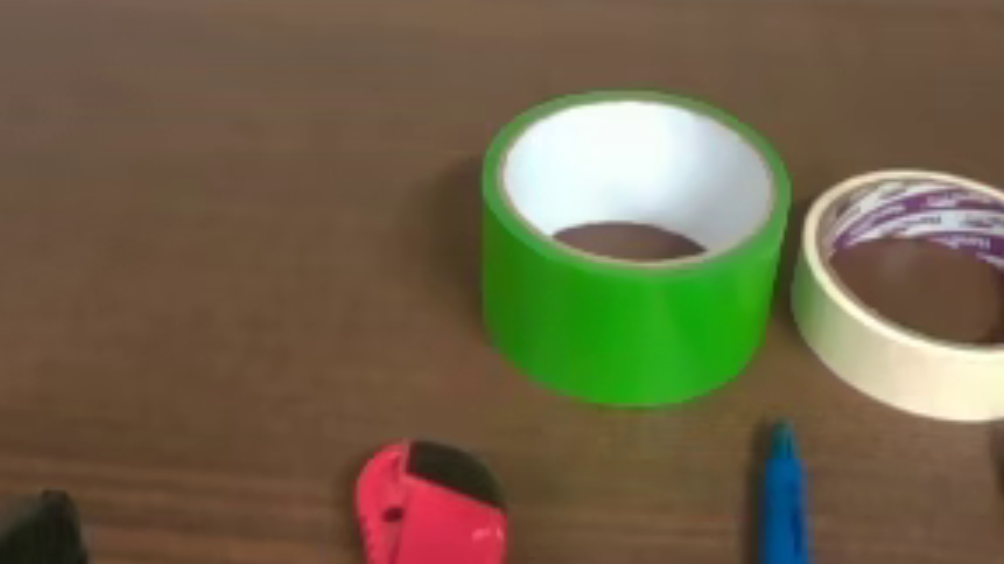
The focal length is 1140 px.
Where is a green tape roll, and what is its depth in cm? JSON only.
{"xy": [634, 331], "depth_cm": 30.6}
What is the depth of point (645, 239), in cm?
38.3
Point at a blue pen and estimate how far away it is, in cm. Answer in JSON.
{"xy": [781, 481], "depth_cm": 29.5}
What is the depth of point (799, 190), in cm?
41.4
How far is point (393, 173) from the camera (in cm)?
40.3
